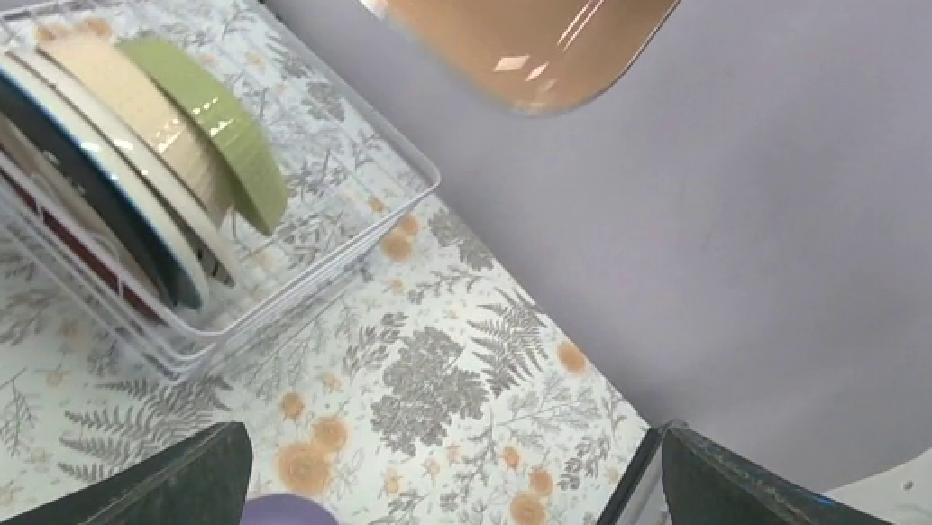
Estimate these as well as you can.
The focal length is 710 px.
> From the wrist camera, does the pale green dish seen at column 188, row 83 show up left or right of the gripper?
left
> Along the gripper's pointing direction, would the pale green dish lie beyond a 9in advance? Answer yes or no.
yes
